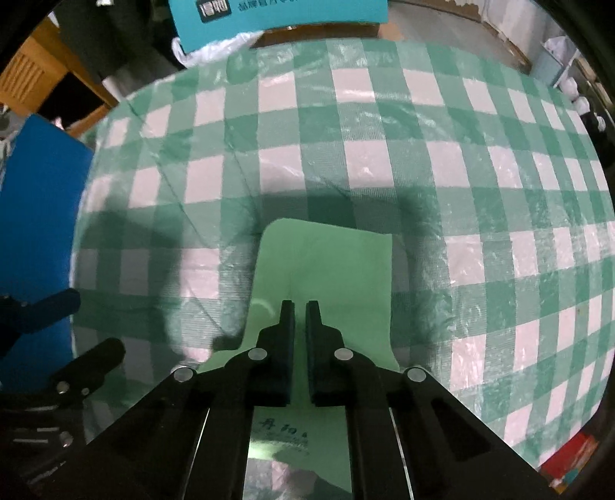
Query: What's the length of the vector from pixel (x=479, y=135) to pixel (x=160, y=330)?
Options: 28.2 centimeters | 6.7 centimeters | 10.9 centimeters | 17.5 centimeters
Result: 28.2 centimeters
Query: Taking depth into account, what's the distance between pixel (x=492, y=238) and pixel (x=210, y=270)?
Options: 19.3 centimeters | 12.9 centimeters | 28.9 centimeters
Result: 19.3 centimeters
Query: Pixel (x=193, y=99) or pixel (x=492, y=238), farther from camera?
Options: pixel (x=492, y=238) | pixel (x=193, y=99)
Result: pixel (x=193, y=99)
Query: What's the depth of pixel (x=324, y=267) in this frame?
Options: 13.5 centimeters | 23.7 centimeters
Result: 13.5 centimeters
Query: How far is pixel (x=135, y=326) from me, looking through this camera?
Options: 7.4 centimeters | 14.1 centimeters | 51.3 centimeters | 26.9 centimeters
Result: 14.1 centimeters
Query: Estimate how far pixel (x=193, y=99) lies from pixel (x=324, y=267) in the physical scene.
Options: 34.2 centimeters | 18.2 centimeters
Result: 18.2 centimeters
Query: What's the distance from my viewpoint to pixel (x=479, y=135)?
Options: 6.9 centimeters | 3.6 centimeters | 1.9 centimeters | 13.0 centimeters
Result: 13.0 centimeters
